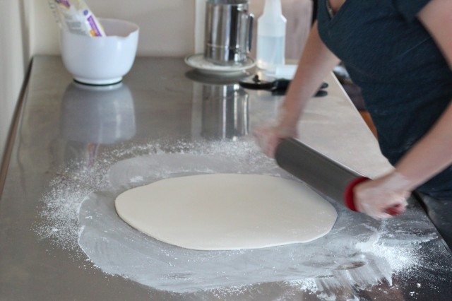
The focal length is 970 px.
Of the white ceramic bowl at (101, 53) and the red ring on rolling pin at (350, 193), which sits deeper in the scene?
the white ceramic bowl
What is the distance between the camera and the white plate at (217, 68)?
~2.95 m
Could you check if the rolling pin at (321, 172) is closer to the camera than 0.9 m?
nope
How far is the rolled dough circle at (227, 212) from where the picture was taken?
~2.06 m
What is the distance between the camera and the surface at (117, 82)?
~2.86 m
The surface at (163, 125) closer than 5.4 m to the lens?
yep
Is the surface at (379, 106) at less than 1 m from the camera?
nope
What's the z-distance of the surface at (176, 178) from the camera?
~2.20 m
